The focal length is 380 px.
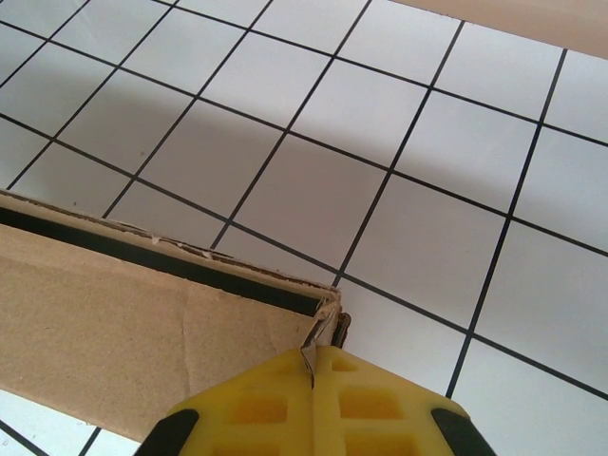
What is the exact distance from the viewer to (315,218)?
0.303 m

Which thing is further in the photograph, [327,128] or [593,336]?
[327,128]

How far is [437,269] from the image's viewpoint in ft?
0.919

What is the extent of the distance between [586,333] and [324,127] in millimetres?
254

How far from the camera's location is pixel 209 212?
31.1 centimetres

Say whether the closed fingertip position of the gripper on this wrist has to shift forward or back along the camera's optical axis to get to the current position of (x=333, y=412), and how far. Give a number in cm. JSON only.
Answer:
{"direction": "back", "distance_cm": 3.1}

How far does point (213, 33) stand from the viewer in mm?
396

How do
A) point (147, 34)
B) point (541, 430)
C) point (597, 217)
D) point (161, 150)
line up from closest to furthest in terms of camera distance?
point (541, 430)
point (597, 217)
point (161, 150)
point (147, 34)

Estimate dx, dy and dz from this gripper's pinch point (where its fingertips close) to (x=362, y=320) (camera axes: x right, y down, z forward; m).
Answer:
(0.040, 0.029, 0.176)

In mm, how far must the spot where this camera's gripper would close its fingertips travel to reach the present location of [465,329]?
205

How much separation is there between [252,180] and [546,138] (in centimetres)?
25.5

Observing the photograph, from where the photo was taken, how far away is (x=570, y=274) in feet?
0.894

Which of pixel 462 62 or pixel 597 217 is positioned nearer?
pixel 597 217

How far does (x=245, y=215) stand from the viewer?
1.012ft

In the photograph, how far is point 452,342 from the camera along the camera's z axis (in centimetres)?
25.9

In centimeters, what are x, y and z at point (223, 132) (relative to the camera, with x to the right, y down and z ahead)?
(-7.3, -9.1, 34.3)

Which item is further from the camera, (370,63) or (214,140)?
(370,63)

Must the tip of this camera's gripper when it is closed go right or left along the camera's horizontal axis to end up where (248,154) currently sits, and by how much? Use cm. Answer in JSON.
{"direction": "left", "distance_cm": 5.1}

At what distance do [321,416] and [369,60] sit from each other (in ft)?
1.213

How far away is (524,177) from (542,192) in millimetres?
18

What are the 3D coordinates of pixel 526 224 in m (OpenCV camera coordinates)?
(0.173, -0.006, 0.290)

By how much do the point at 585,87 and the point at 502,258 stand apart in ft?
0.634

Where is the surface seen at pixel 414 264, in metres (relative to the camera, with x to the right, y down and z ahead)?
(0.084, 0.025, 0.283)

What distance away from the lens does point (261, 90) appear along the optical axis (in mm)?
360

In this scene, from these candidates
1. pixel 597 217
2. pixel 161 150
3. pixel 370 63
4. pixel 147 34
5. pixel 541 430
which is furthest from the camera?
pixel 147 34

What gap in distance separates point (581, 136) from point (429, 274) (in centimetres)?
18.7

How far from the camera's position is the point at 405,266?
0.928 feet
